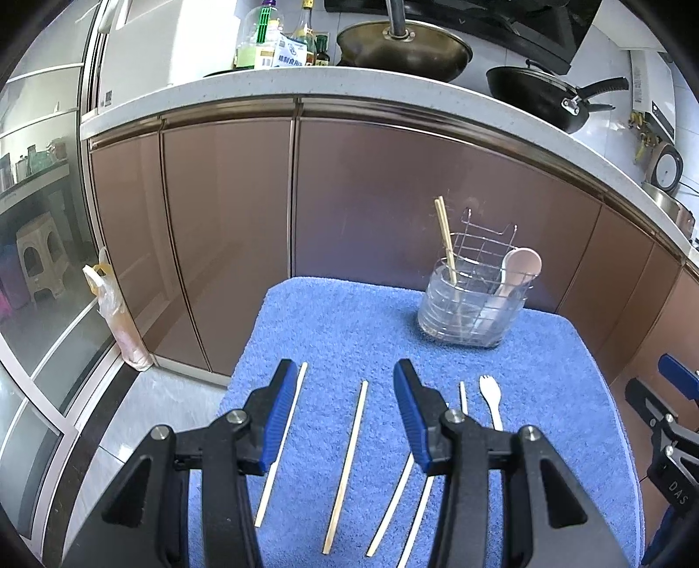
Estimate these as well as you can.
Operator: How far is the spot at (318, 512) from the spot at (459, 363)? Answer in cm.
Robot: 25.2
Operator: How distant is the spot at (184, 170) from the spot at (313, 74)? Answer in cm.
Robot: 26.9
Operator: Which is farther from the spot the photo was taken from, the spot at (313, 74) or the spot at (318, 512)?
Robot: spot at (313, 74)
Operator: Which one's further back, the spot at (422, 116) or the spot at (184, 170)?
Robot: spot at (184, 170)
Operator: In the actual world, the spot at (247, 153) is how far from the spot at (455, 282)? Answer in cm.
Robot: 35.3
